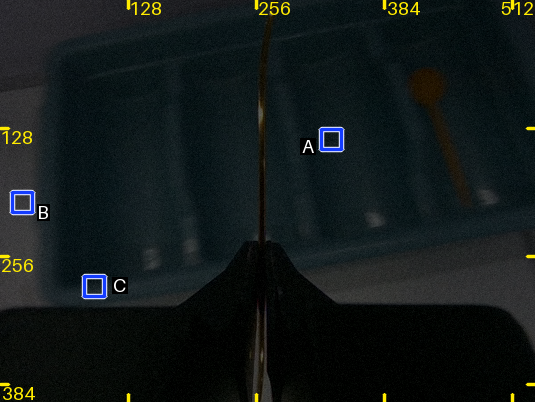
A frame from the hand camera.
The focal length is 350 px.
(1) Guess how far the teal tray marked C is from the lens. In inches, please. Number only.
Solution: 12.1
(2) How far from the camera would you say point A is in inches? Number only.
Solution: 16.7
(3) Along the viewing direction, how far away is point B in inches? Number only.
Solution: 17.1
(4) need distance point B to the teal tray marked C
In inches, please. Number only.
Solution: 8.4
